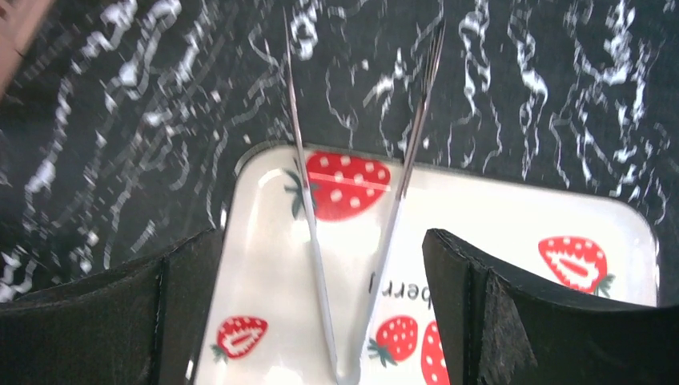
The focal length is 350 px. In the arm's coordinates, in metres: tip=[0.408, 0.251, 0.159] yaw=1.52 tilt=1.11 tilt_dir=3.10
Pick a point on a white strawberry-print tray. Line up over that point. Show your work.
White strawberry-print tray: at (572, 237)
Spot straight below the gripper: (326, 256)
Offset right in the image ~ 0.207 m
Offset up in the image ~ 0.016 m
Image right, in the arm's axes = (cos(yaw), sin(yaw)) = (cos(1.52), sin(1.52)) = (0.051, 0.999)
Image up, in the arm's axes = (-sin(yaw), cos(yaw)) = (-0.999, 0.051)
Move = offset right * image right + offset up * image up = 0.207 * (0.051, 0.999) + 0.016 * (-0.999, 0.051) = (-0.005, 0.208) m
New position = tip + move = (0.408, 0.251) + (-0.005, 0.208) = (0.403, 0.459) m
Distance to move = sqrt((-0.005)**2 + 0.208**2) = 0.208 m
Lined up already (within 0.02 m)? 0.208 >= 0.02, so no
